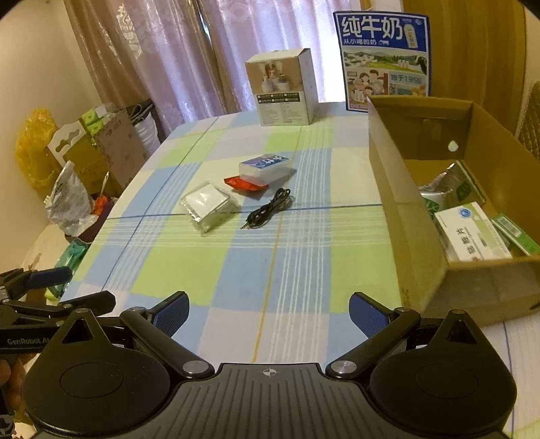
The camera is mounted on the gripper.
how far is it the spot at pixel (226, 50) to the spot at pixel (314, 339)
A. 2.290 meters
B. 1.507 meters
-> B. 1.507 meters
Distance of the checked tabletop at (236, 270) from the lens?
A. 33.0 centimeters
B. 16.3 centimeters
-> A. 33.0 centimeters
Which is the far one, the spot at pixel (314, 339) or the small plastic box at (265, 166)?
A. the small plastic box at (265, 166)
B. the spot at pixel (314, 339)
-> A. the small plastic box at (265, 166)
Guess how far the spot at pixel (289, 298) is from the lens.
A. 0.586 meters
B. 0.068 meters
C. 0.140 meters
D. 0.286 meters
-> D. 0.286 meters
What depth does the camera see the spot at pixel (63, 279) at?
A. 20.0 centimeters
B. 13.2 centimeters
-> A. 20.0 centimeters
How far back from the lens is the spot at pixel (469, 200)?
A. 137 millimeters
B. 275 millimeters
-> B. 275 millimeters
